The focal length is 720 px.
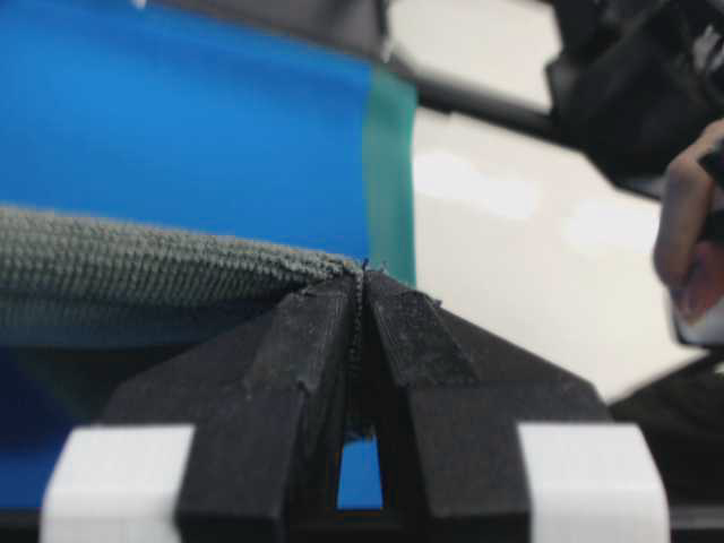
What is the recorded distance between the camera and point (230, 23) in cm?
42.2

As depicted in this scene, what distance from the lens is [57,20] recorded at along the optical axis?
0.373 m

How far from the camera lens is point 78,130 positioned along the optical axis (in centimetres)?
35.3

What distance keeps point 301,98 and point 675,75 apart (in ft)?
0.795

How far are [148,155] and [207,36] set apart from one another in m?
0.090

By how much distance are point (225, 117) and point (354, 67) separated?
0.325 feet

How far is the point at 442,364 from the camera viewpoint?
0.090 meters

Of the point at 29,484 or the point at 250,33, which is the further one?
the point at 250,33

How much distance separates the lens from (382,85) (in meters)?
0.454

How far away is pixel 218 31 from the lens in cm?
41.5

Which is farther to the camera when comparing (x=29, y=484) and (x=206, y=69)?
(x=206, y=69)

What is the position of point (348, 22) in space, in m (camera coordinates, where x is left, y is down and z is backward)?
(0.000, -0.166, -0.486)

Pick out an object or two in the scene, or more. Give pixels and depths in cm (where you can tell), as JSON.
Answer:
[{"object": "blue cloth", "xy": [170, 123], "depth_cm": 37.9}, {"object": "towel", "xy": [147, 263]}]

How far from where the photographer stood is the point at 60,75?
0.362m

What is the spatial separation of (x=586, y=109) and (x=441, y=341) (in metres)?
0.452

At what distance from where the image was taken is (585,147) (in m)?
0.517

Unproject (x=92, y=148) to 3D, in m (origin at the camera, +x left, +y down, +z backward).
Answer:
(0.126, -0.058, -0.352)

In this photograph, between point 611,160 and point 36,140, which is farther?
point 611,160
